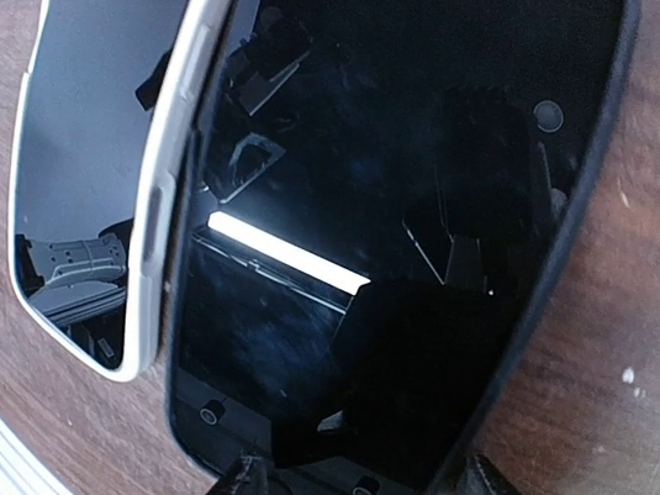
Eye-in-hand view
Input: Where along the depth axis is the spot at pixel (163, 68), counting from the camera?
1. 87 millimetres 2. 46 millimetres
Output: 1
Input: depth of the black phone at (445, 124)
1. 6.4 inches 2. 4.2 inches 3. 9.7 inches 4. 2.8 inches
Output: 4
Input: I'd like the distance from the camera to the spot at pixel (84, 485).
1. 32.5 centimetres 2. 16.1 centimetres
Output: 2
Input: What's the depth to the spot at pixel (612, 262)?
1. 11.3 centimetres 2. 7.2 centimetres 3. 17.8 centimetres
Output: 2
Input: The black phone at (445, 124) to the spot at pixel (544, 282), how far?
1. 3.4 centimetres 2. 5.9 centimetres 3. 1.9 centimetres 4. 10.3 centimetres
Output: 1
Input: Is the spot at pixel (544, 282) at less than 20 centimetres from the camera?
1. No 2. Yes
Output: 2
